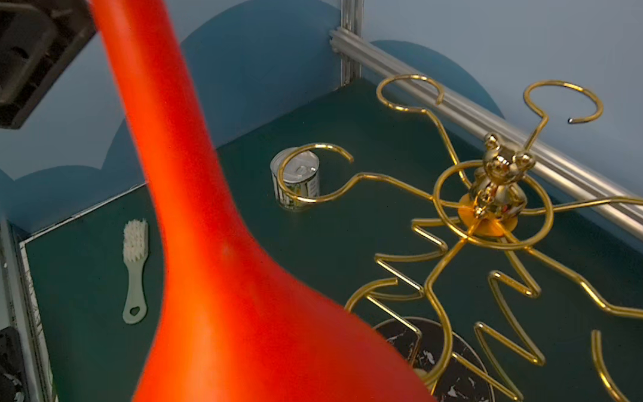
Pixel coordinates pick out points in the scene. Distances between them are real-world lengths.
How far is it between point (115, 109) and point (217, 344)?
71.2cm

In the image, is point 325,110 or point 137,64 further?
point 325,110

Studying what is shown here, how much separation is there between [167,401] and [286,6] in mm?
780

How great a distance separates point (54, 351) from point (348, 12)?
74.8cm

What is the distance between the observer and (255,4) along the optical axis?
0.71 meters

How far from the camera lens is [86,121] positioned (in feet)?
2.14

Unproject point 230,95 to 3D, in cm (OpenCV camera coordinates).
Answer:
(-17.7, -19.3, 77.6)

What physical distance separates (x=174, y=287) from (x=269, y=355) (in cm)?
1.9

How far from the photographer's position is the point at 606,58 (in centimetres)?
51.7

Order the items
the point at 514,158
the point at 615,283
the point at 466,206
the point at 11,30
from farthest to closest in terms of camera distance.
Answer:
the point at 615,283 → the point at 466,206 → the point at 514,158 → the point at 11,30

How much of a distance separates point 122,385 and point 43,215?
38.2 cm

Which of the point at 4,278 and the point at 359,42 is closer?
the point at 4,278

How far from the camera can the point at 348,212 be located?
643mm

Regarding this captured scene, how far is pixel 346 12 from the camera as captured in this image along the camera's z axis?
831 millimetres

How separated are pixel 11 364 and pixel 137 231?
21.9cm

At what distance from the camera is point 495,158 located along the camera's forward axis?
0.23 meters

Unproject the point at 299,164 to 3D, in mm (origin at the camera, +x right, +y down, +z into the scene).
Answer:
(-36, -54, 628)

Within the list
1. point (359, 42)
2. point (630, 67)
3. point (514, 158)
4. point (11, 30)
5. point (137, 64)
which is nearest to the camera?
point (137, 64)

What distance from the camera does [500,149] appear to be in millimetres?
231

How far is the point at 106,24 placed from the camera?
5.8 centimetres

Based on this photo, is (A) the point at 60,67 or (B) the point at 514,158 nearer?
(A) the point at 60,67

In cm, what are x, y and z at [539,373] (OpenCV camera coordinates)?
(24.8, 18.4, 47.4)

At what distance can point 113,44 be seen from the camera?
0.193 feet
